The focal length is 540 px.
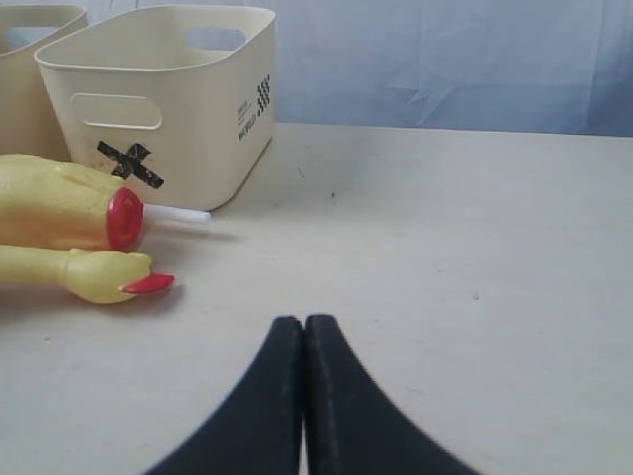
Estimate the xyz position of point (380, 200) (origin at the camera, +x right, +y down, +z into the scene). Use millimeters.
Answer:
(62, -36, 530)

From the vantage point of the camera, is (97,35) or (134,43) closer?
(97,35)

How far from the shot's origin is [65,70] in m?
0.431

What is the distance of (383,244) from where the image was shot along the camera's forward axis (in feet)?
1.547

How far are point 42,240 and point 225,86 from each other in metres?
0.190

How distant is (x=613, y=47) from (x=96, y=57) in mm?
617

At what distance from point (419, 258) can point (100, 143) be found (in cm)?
29.2

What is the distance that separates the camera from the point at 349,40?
2.469 feet

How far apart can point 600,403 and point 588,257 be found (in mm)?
152

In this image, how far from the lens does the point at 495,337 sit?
0.380 m

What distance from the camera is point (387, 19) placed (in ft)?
2.384

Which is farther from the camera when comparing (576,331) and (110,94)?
(110,94)

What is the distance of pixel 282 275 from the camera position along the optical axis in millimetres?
438

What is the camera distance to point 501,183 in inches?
21.81

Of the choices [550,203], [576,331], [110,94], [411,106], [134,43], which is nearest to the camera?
[576,331]

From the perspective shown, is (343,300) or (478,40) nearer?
(343,300)

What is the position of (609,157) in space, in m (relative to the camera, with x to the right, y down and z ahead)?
(0.313, -0.086, 0.594)

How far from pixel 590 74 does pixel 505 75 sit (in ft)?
0.342

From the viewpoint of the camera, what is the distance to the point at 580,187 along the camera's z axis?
0.544 meters

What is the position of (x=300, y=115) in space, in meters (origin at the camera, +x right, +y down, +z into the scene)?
(-0.025, -0.188, 0.834)

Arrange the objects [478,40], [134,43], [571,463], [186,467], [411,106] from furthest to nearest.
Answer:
[411,106]
[478,40]
[134,43]
[571,463]
[186,467]

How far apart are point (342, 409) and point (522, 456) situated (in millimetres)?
269

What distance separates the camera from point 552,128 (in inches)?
30.30
